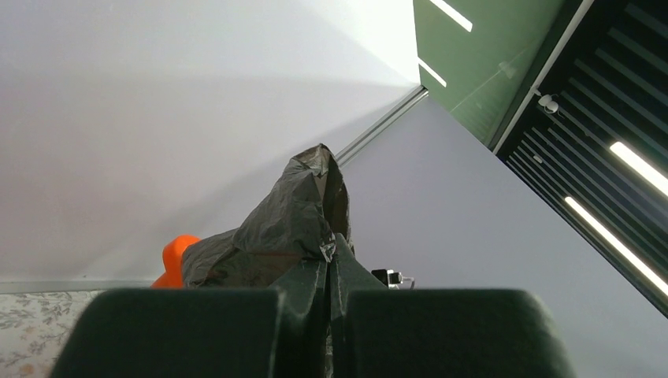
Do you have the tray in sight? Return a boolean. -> false
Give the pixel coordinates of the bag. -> (x=291, y=216)
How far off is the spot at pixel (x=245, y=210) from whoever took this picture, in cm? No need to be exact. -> 95cm
